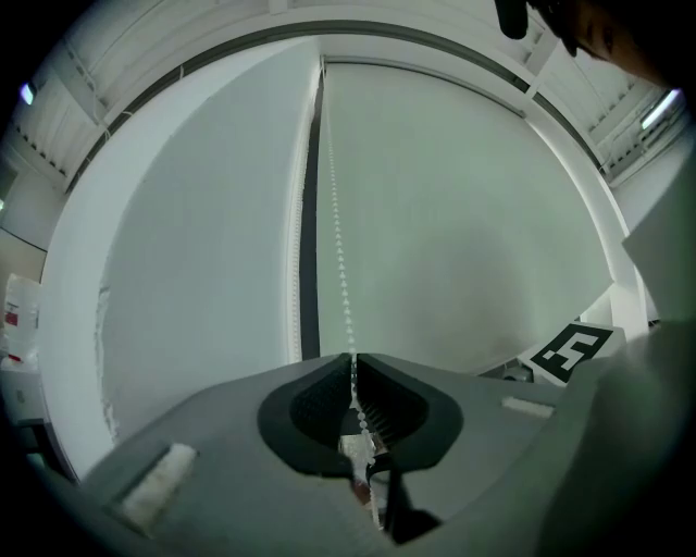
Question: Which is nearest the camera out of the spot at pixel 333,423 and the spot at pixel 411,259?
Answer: spot at pixel 333,423

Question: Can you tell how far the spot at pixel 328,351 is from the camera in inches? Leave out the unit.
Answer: 7.5

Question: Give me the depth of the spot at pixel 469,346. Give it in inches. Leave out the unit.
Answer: 7.5

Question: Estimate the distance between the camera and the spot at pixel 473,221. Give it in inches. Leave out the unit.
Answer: 9.4

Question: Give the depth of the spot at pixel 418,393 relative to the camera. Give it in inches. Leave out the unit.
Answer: 2.2

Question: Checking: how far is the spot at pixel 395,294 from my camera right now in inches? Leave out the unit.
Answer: 8.3

